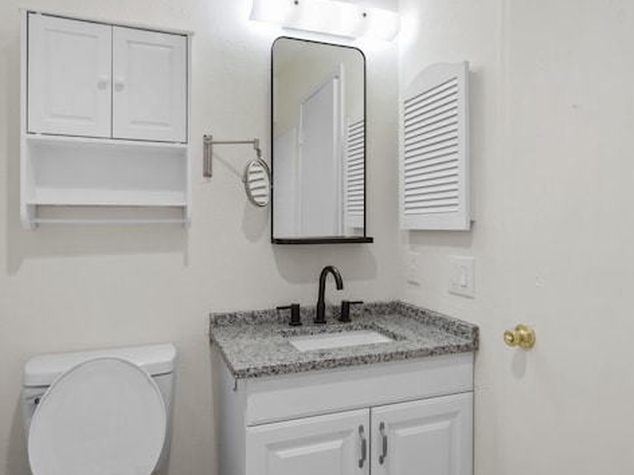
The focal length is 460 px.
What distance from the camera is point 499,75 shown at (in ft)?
4.95

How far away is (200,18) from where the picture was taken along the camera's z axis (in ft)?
5.92

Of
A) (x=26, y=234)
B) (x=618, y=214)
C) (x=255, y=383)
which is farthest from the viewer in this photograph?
(x=26, y=234)

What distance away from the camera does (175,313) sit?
1784 millimetres

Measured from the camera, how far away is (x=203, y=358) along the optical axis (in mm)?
1821

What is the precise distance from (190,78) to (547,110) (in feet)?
3.84

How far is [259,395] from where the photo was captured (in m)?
1.38

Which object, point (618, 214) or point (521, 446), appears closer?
point (618, 214)

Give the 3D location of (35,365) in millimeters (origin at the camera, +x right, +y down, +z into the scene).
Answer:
(-908, 414, 1499)

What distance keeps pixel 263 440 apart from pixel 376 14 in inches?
68.5

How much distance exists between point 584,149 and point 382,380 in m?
0.91

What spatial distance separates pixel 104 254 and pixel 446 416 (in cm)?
136

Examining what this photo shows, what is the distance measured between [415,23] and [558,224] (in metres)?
1.16

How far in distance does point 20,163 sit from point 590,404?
1.82 meters

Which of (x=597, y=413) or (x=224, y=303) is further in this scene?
(x=224, y=303)

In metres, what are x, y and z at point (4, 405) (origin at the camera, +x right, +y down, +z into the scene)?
(-1.08, 0.58, 1.61)

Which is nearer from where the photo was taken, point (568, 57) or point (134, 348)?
point (568, 57)

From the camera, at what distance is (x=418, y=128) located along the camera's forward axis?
187 cm

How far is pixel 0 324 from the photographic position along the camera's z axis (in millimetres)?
1594

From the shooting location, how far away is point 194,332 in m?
1.81

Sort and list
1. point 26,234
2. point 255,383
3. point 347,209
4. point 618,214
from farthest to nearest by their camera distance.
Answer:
point 347,209 → point 26,234 → point 255,383 → point 618,214

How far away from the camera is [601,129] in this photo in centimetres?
115

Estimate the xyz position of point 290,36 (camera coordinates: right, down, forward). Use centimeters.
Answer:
(-11, -85, 193)
